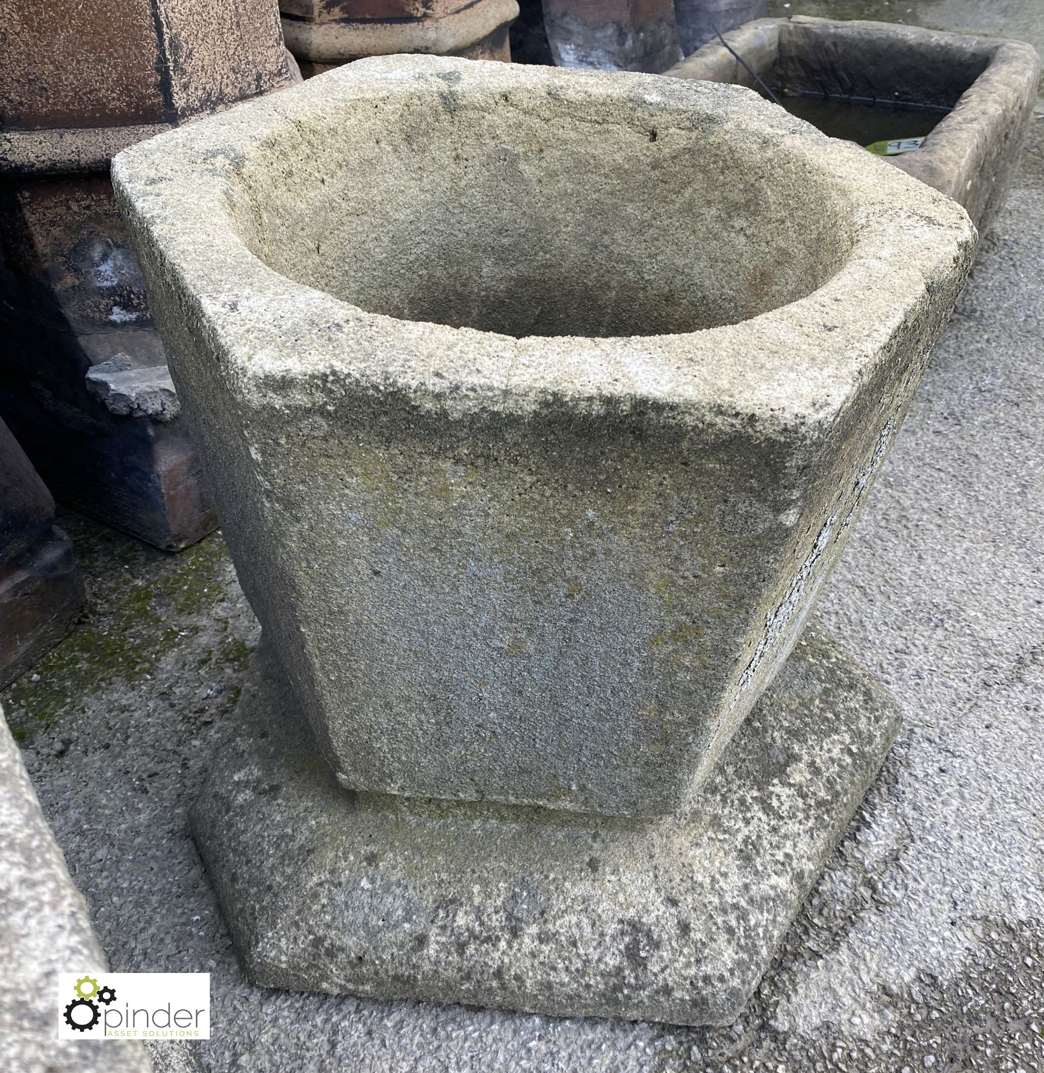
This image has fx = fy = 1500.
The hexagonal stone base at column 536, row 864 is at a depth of 1.024 meters.
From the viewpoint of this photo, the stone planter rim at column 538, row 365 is 0.759 meters away.
